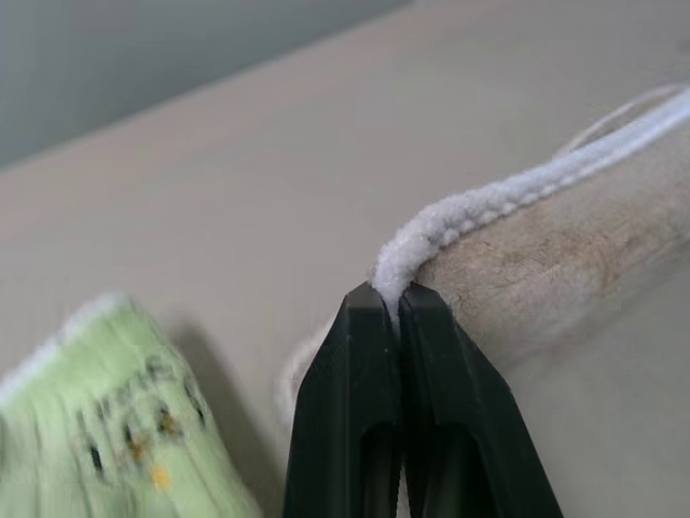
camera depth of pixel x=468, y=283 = 0.10 meters
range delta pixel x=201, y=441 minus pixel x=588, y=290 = 0.05 meters
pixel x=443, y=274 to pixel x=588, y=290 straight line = 0.04 meters
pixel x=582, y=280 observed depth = 0.11 meters
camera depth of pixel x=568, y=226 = 0.12 meters
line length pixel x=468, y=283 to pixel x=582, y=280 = 0.03 meters
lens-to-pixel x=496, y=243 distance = 0.11 meters
